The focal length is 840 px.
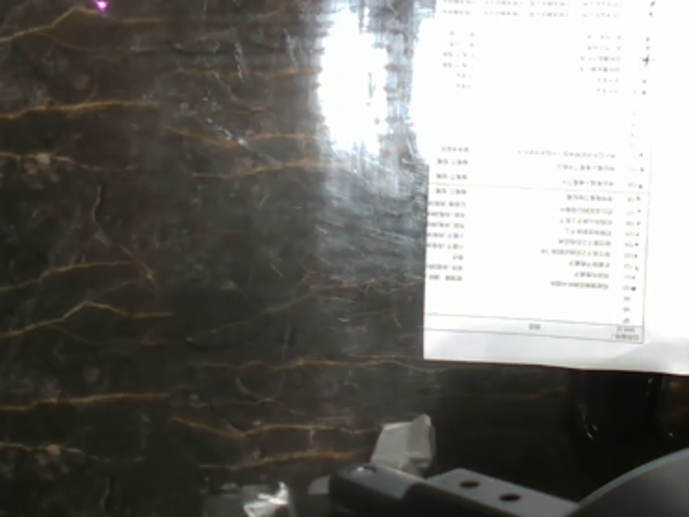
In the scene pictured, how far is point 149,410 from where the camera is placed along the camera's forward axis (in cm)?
44.4

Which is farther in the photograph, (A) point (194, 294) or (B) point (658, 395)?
(A) point (194, 294)

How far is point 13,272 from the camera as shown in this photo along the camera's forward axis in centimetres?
44.9

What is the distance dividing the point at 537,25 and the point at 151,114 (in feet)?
0.65

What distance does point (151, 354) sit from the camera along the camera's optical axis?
443 millimetres

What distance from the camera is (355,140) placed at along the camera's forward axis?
0.42 m

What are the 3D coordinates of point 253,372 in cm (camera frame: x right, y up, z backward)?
(-4.6, -5.8, -43.6)

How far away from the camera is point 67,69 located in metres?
0.44

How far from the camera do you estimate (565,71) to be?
1.324ft

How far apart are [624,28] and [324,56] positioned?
150mm

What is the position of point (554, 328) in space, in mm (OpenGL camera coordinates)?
(103, -35, -408)

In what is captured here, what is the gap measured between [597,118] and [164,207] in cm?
22.1

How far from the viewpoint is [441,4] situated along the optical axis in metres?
0.41

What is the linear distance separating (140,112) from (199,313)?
0.10 metres

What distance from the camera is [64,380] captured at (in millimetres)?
449

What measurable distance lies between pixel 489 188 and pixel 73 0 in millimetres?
228

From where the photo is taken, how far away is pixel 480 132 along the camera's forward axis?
0.41 metres

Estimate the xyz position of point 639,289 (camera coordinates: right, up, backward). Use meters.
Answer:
(0.144, -0.015, -0.399)

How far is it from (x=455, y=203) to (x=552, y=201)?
1.89 inches

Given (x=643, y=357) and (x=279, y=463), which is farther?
(x=279, y=463)

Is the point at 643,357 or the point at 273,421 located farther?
the point at 273,421
